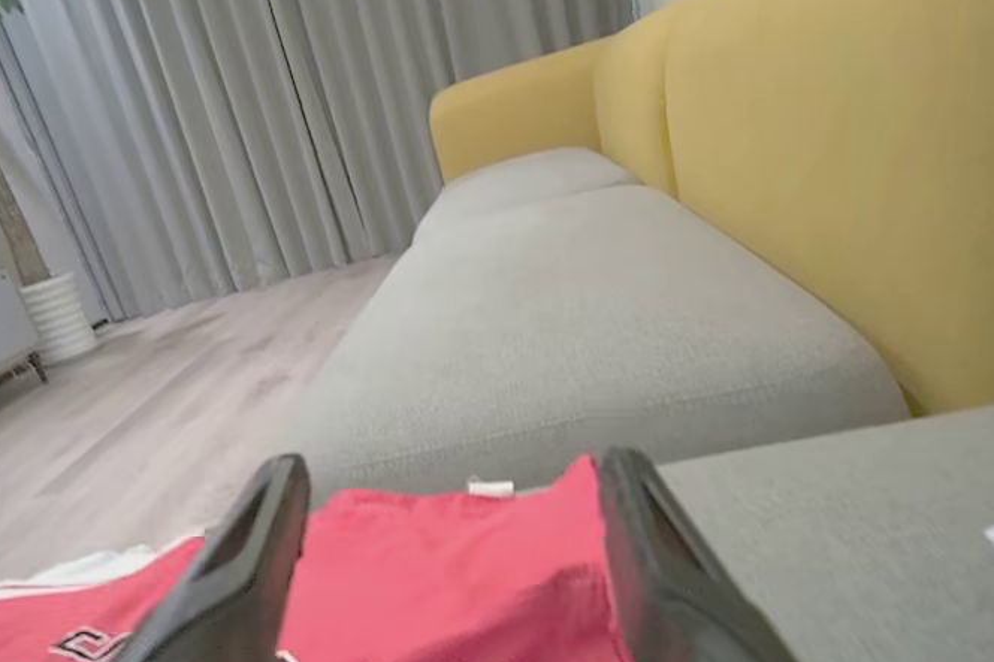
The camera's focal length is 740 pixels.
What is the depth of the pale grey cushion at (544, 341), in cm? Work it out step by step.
True size ~ 49.5 cm
Edges: (313, 383), (806, 294)
Size in pixels = sqrt((806 - 313)**2 + (383 - 294)**2) = 501 px
Distance = focal length * true size / size in pixels = 740 * 49.5 / 501 = 73.1 cm
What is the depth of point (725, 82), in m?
1.006
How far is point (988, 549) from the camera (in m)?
0.272
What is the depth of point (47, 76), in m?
3.515
